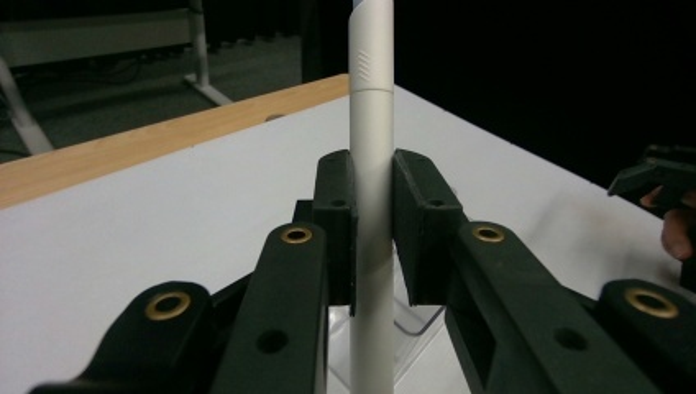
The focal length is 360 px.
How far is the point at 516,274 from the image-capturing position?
0.061 m

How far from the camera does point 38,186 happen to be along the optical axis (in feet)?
1.195

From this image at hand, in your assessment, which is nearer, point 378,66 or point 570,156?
point 378,66

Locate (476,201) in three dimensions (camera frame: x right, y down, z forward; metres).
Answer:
(0.161, 0.005, 0.445)

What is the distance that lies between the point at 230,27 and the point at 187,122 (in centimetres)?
225.1

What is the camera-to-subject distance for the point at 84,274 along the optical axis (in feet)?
0.932

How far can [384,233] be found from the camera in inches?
3.83

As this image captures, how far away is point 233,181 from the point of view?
39.6 centimetres

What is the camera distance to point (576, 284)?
0.361 meters

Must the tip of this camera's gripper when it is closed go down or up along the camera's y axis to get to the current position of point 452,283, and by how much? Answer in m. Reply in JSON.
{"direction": "down", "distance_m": 0.024}

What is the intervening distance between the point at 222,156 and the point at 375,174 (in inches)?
14.41

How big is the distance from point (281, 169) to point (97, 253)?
0.657ft

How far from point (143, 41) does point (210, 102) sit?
387mm

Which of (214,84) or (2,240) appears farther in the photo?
(214,84)

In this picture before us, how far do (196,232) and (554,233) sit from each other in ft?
1.297

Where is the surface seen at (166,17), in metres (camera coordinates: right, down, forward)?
(-0.829, -0.823, 1.616)

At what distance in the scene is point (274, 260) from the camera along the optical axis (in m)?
0.065

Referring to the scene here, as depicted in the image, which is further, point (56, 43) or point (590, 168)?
point (56, 43)

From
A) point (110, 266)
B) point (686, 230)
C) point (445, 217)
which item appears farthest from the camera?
point (686, 230)

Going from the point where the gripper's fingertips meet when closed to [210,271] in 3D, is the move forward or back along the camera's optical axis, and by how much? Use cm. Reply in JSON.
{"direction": "forward", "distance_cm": 19.8}

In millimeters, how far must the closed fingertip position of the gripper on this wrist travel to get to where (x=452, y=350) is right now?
234

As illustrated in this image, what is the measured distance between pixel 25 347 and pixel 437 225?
0.301 m

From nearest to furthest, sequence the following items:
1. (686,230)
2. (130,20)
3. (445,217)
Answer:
1. (445,217)
2. (686,230)
3. (130,20)

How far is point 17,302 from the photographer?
0.259 meters

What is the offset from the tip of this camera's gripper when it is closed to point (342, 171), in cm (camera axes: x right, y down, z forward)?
(-0.6, -0.2, -1.6)

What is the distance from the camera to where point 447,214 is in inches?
3.06

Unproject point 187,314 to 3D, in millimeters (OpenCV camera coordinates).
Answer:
(-25, 18, 55)
